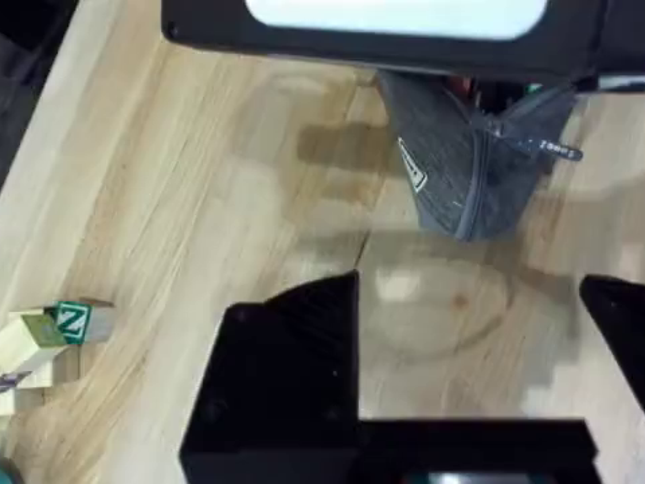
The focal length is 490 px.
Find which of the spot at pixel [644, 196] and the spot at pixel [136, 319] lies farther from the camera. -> spot at pixel [136, 319]
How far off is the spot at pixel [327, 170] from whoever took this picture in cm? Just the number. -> 39.7
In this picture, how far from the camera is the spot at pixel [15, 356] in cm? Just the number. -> 35.8
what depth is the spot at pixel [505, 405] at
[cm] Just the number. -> 34.7
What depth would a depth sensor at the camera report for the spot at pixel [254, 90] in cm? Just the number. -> 41.9
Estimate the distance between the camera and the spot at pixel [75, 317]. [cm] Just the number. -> 38.6
